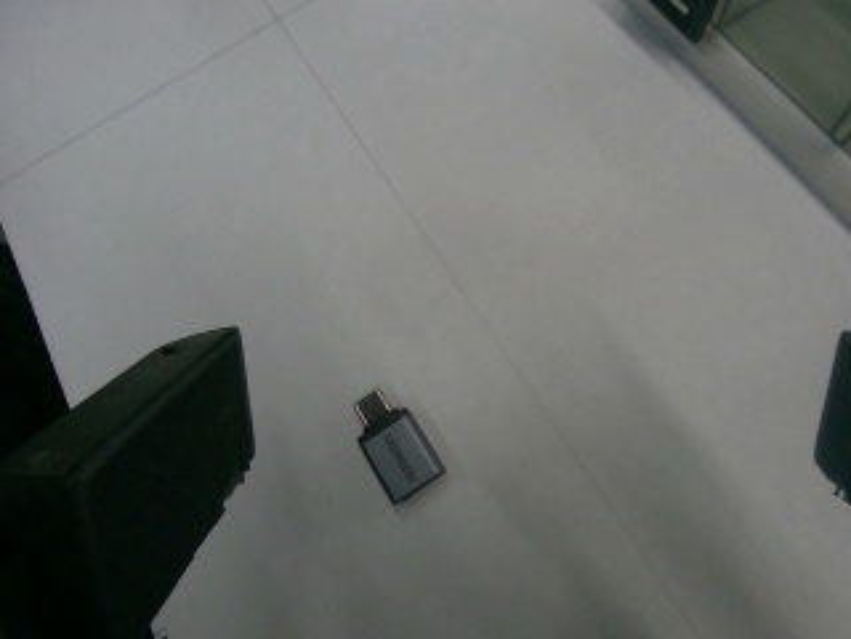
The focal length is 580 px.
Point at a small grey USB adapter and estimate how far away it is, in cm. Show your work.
Pixel: (397, 451)
Edges: (364, 396), (420, 487)
Size in the image = sqrt((420 - 364)^2 + (487 - 396)^2) = 107 px
True size: about 2.7 cm
Distance = focal length * true size / size in the image = 580 * 2.7 / 107 = 14.6 cm
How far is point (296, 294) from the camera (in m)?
0.161
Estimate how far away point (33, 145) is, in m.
0.186
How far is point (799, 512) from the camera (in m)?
0.131
